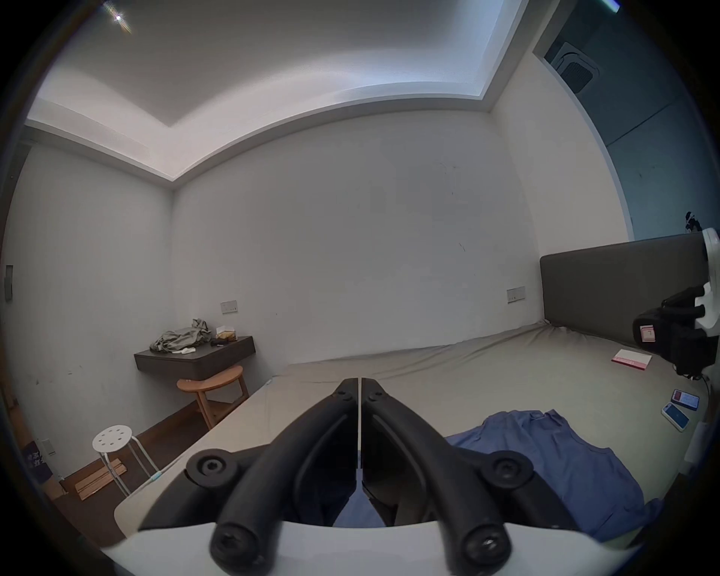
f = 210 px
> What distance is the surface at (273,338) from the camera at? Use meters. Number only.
1.492
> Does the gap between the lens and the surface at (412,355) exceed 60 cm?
Yep
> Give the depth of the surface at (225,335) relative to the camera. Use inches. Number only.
52.0
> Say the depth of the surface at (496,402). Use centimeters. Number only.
60.2
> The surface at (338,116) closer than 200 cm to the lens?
Yep
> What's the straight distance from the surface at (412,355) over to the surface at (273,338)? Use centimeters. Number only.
100.6
